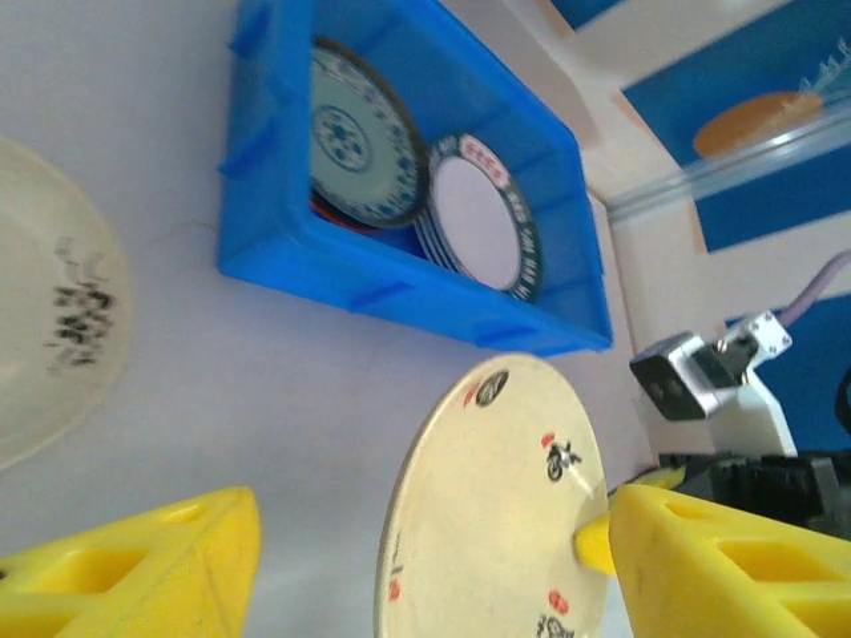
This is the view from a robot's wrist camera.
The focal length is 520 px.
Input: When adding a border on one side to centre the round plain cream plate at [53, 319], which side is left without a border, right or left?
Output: right
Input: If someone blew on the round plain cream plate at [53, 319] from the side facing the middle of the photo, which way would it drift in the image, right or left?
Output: left
